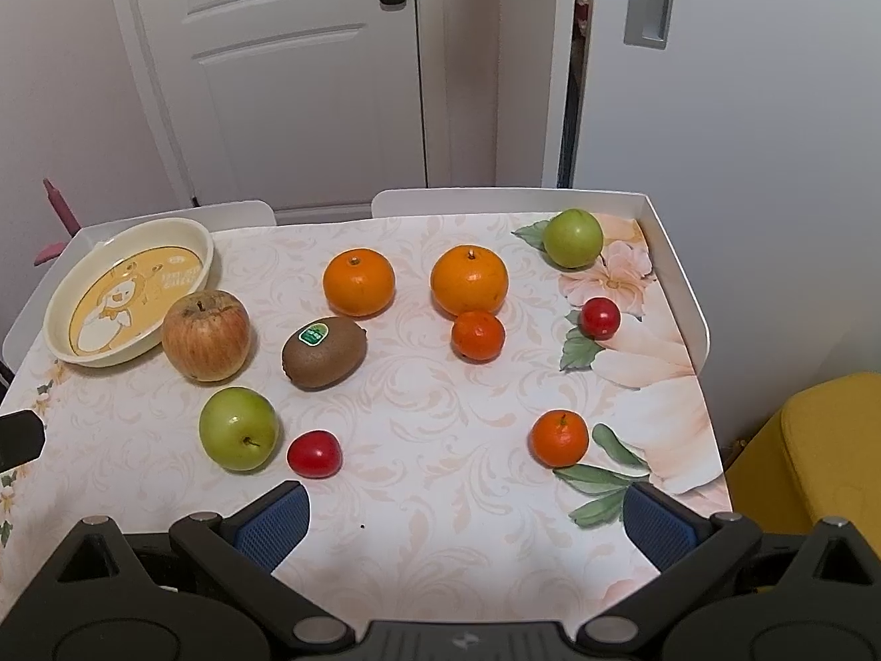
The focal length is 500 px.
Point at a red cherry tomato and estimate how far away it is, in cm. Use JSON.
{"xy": [314, 456], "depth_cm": 29.7}
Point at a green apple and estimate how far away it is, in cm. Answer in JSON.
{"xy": [240, 429], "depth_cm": 28.7}
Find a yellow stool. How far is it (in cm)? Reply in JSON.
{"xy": [847, 447], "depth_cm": 66.1}
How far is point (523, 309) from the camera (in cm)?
40.3
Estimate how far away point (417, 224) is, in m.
0.47
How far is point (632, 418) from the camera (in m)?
0.34
